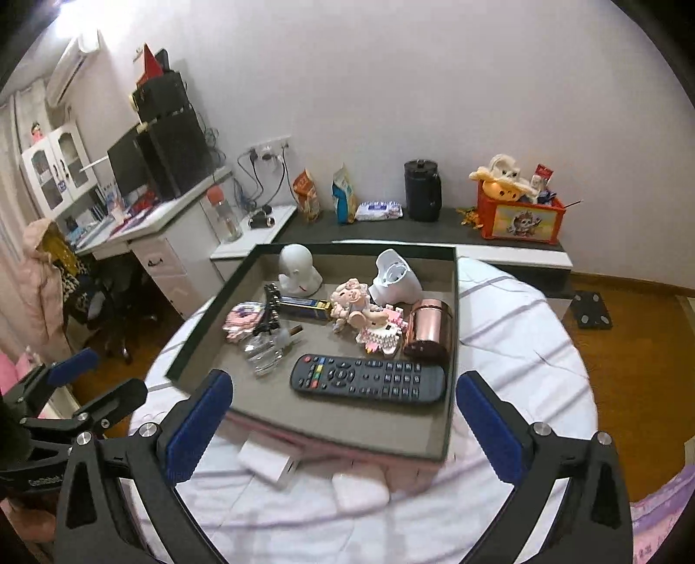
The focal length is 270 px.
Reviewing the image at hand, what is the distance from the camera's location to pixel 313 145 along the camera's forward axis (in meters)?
1.019

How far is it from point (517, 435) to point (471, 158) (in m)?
1.124

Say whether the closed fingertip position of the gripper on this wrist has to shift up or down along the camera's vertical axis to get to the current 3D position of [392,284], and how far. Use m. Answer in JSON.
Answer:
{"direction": "up", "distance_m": 0.050}

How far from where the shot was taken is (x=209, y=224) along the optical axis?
107.9 centimetres

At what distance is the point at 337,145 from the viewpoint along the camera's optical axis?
997 mm

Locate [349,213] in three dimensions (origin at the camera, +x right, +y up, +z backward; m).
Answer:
(0.028, 0.347, -1.073)

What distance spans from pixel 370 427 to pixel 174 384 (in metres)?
0.206

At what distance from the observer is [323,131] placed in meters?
0.964

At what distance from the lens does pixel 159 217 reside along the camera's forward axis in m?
0.818

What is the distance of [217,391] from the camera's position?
0.094m

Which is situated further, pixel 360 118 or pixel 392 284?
pixel 360 118

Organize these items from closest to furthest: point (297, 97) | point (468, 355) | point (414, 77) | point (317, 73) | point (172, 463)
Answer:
point (172, 463) → point (468, 355) → point (414, 77) → point (317, 73) → point (297, 97)

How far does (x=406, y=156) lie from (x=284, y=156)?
1.781ft

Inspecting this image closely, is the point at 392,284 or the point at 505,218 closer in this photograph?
the point at 392,284

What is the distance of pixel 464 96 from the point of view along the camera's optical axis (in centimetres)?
71.2

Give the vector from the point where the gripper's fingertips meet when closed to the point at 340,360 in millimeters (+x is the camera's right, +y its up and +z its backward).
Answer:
(-3, -27, -136)

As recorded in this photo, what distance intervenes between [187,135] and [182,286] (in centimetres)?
69.8

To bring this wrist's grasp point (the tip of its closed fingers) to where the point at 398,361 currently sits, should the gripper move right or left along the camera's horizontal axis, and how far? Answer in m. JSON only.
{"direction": "right", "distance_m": 0.052}

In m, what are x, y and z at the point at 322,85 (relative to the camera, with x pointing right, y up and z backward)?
(-0.079, 0.836, -0.812)

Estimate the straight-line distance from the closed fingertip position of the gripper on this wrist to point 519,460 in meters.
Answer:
0.091

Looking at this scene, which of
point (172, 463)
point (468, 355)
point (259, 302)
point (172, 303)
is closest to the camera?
point (172, 463)

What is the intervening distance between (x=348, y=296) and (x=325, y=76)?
1011 mm

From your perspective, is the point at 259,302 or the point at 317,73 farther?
the point at 317,73

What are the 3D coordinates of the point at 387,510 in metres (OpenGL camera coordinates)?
(0.037, -0.175, -0.166)

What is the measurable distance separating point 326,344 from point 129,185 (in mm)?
1695

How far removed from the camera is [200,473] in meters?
0.207

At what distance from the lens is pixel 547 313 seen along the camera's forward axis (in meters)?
0.259
